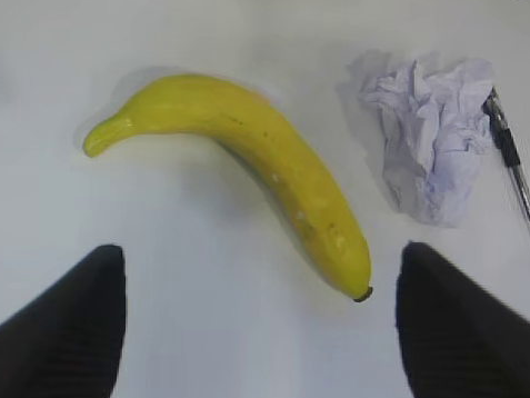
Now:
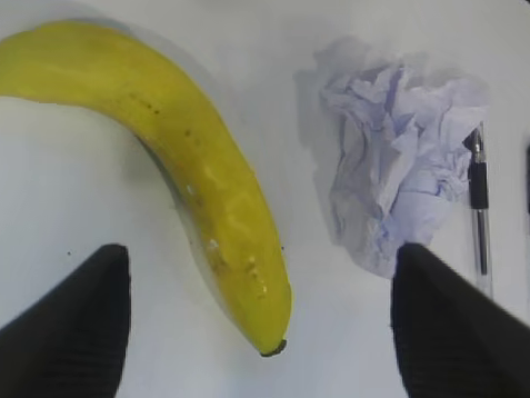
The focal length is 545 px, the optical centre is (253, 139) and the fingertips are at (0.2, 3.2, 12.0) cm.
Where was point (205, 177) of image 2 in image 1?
[284, 165]
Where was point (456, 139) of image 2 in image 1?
[473, 108]
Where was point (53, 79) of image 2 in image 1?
[170, 114]
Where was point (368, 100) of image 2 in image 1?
[394, 91]
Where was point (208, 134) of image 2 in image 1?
[279, 132]
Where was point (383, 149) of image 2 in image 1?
[413, 122]
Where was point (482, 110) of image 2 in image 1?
[490, 82]
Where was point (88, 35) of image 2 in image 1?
[186, 81]
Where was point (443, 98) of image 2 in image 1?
[455, 79]
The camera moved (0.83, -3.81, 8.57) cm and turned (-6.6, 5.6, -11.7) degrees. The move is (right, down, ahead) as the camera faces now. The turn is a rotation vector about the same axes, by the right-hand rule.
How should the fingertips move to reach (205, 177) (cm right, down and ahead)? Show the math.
In image 1: (284, 165)
Lens distortion: small
Corrected for the turn = (284, 165) rotated by (6.6, -5.6, 11.7) degrees = (231, 103)
Disparity in y = 103 - 177 = -74 px
Pixels from centre = 103 - 139 = -36 px
Depth = (focal length * move down - pixels from centre * move ahead) / disparity = (545 * (-3.81) - (-36) * 8.57) / (-74) = (-2076.45 - (-308.52)) / (-74) = -1767.93 / (-74) = 23.9 cm
Right of the camera = (x - centre x) * depth / focal length = (205 - 253) * 23.9 / 545 = -2.1 cm
Down from the camera = (y - centre y) * depth / focal length = (177 - 139) * 23.9 / 545 = 1.7 cm
Offset = (right, down, depth) - fingertips = (-2.1, 1.7, 23.9) - (0.2, 3.2, 12.0) = (-2.3, -1.5, 11.9) cm
If I closed now, would that point be between the fingertips? no
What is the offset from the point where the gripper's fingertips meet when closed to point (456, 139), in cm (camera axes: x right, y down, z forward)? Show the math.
In image 1: (473, 108)
Lens distortion: small
Corrected for the turn = (473, 108) rotated by (6.6, -5.6, 11.7) degrees = (423, 86)
Disparity in y = 86 - 139 = -53 px
Pixels from centre = 86 - 139 = -53 px
Depth = (focal length * move down - pixels from centre * move ahead) / disparity = (545 * (-3.81) - (-53) * 8.57) / (-53) = (-2076.45 - (-454.21)) / (-53) = -1622.24 / (-53) = 30.6 cm
Right of the camera = (x - centre x) * depth / focal length = (456 - 253) * 30.6 / 545 = 11.4 cm
Down from the camera = (y - centre y) * depth / focal length = (139 - 139) * 30.6 / 545 = 0.0 cm
Offset = (right, down, depth) - fingertips = (11.4, 0.0, 30.6) - (0.2, 3.2, 12.0) = (11.2, -3.2, 18.6) cm
If I closed now, would that point be between the fingertips? no
